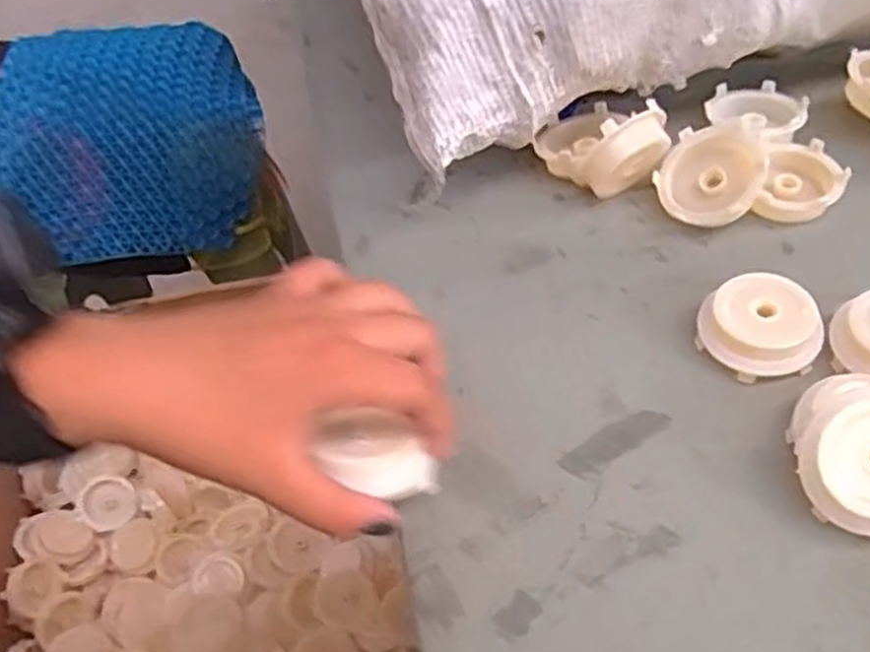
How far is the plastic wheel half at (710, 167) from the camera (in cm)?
42.5
